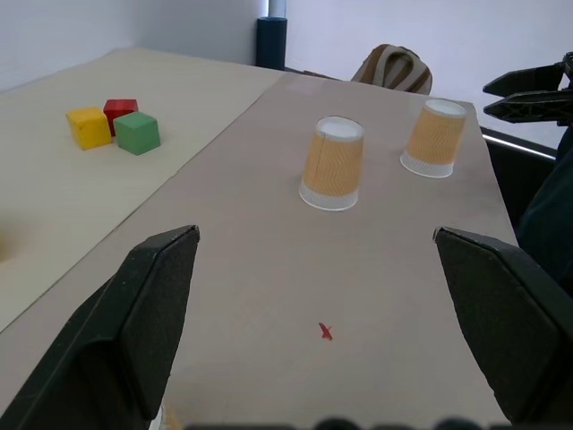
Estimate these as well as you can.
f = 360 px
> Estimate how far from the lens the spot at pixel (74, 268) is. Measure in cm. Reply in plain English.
About 30.3 cm.
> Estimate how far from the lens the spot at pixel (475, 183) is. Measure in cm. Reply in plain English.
About 46.6 cm.
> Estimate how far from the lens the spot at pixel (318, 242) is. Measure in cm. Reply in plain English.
About 35.1 cm.
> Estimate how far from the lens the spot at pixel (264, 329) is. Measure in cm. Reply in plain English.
About 26.8 cm.
